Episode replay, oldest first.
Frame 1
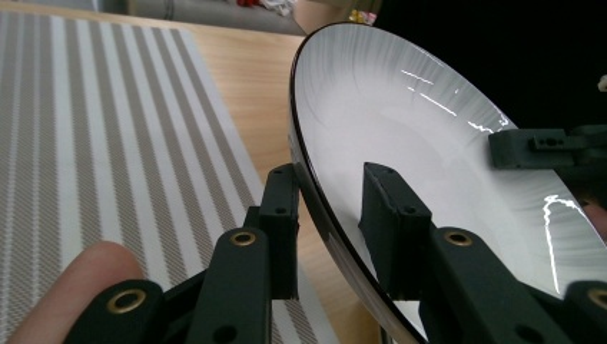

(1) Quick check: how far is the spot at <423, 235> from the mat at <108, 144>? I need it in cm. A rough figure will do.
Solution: roughly 26 cm
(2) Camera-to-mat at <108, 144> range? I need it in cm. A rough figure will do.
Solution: roughly 25 cm
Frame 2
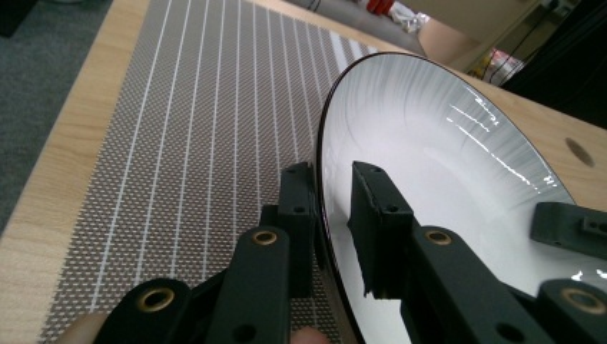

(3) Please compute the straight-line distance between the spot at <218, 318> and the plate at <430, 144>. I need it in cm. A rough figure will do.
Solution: roughly 18 cm
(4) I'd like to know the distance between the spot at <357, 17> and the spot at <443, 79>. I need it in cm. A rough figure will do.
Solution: roughly 195 cm
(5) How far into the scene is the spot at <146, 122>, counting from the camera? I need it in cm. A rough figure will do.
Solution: roughly 16 cm
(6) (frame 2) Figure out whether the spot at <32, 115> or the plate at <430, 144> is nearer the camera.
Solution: the plate at <430, 144>
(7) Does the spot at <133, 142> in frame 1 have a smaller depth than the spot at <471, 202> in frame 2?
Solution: no
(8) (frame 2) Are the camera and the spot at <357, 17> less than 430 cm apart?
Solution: yes
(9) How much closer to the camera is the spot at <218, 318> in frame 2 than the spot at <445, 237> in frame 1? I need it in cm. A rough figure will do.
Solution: 2 cm
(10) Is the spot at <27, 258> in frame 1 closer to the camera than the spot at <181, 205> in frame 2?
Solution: no
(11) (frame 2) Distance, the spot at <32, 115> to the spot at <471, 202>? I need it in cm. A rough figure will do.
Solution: roughly 100 cm
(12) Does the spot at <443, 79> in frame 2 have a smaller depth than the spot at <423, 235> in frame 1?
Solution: no
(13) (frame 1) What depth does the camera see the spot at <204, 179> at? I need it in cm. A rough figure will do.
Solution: roughly 26 cm
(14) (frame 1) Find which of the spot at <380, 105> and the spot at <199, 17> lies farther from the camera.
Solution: the spot at <199, 17>
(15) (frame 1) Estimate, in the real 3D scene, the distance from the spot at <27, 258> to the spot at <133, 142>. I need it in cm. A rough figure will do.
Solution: roughly 11 cm
